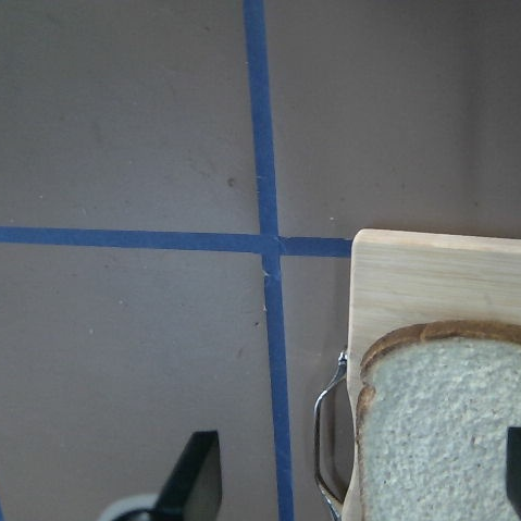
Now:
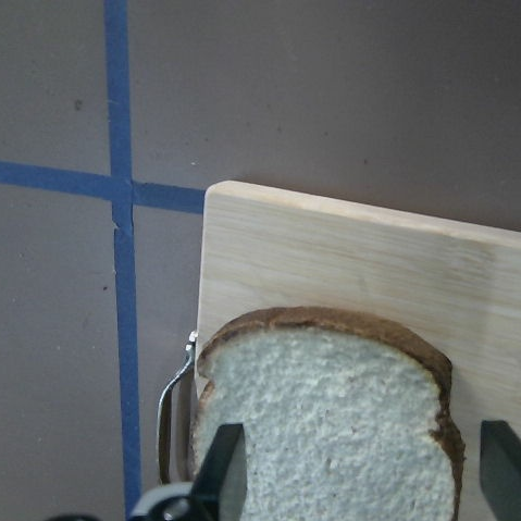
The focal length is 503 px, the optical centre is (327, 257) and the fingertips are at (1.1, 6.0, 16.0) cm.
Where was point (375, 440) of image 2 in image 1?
[511, 417]
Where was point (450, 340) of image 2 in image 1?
out of view
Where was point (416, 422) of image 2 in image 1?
out of view
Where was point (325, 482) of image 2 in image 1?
[471, 455]
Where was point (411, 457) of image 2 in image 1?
out of view
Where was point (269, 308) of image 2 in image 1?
[411, 325]
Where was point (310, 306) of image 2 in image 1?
[446, 320]
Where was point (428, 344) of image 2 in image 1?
out of view
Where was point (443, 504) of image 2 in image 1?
out of view
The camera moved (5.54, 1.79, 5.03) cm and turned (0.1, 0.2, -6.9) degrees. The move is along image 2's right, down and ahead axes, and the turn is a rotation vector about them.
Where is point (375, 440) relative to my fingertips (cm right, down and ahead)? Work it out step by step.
In image 1: (511, 417)
Lens distortion: small
With the camera's turn undone = (511, 417) rotated by (-0.1, -0.2, 6.9) degrees = (489, 439)
Parallax in x = 489 - 375 = 114 px
Pixels from centre = 489 - 327 = 162 px
Depth = (focal length * move right - pixels from centre * move ahead) / parallax = (503 * 5.54 - 162 * 5.03) / 114 = (2786.62 - 814.86) / 114 = 1971.76 / 114 = 17.3 cm
Right of the camera = (x - centre x) * depth / focal length = (375 - 327) * 17.3 / 503 = 1.7 cm
Down from the camera = (y - centre y) * depth / focal length = (440 - 257) * 17.3 / 503 = 6.3 cm
Offset = (right, down, depth) - fingertips = (1.7, 6.3, 17.3) - (1.1, 6.0, 16.0) = (0.6, 0.3, 1.3) cm
Between the fingers? maybe
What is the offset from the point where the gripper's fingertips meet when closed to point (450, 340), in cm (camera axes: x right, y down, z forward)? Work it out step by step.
In image 1: out of view, so can't triangulate
Depth by eye ~ 17.0 cm
Right of the camera = (x - centre x) * depth / focal length = (450 - 327) * 17.0 / 503 = 4.2 cm
Down from the camera = (y - centre y) * depth / focal length = (340 - 257) * 17.0 / 503 = 2.8 cm
Offset = (right, down, depth) - fingertips = (4.2, 2.8, 17.0) - (1.1, 6.0, 16.0) = (3.1, -3.2, 1.0) cm
Between the fingers? no
